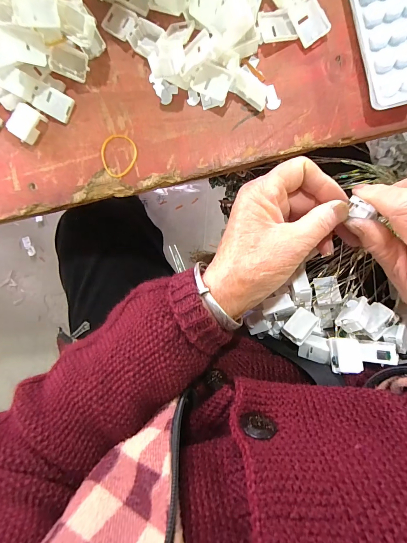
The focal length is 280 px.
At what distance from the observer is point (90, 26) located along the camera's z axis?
0.625ft

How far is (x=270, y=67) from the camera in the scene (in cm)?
20.4

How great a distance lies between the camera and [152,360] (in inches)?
7.45

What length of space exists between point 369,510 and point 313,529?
2.6 centimetres

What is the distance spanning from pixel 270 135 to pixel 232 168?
35 millimetres

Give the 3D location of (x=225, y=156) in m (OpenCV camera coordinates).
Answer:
(0.016, -0.086, 0.210)

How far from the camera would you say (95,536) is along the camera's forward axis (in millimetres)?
132

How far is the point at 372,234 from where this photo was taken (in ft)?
0.628

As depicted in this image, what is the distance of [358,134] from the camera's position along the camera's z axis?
199 mm

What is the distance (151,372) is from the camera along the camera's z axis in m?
0.190

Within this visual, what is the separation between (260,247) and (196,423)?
0.131 meters

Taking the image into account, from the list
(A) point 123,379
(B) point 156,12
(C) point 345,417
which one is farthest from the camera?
(B) point 156,12

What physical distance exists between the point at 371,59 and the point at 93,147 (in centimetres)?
20.5

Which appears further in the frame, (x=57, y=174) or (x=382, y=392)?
(x=57, y=174)

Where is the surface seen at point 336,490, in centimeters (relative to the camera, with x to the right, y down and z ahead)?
(6.1, 10.1, 13.0)

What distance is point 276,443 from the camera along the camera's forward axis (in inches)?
6.26

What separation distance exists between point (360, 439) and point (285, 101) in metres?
0.222

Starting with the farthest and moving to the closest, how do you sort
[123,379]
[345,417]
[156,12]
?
[156,12]
[123,379]
[345,417]

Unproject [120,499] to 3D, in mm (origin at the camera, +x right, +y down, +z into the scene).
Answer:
(-44, 120, 149)

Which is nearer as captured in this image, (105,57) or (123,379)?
(123,379)

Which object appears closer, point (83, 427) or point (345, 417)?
point (345, 417)

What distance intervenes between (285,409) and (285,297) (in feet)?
0.284

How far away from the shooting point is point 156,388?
0.637ft
